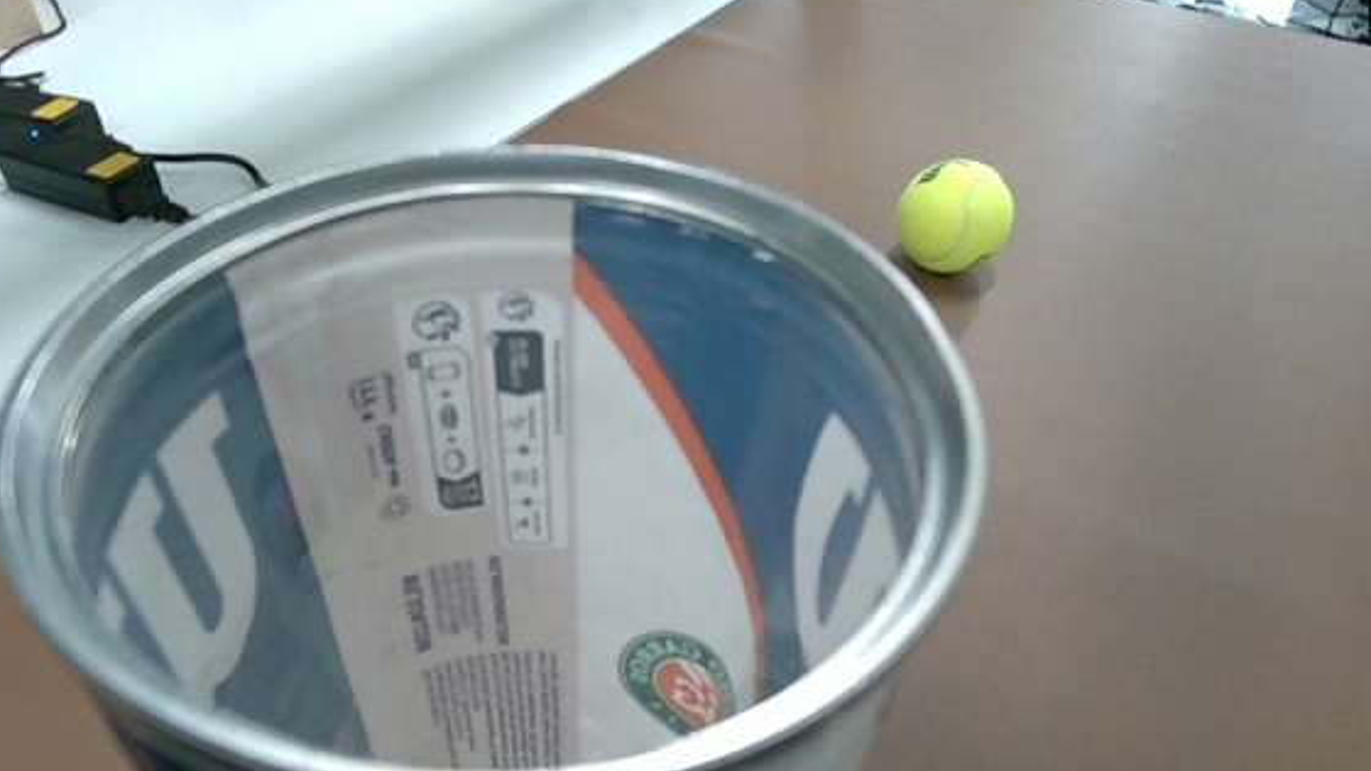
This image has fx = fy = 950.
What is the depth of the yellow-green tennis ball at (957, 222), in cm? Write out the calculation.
Real span ≈ 6.2 cm
Edge pixels: (930, 166), (977, 261)
Apparent span = √((977 - 930)² + (261 - 166)²) = 106 px
Depth = focal length · real span / apparent span = 950 · 6.2 / 106 = 55.6 cm
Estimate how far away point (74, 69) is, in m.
0.811
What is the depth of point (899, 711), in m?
0.369
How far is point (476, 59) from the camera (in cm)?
83.3
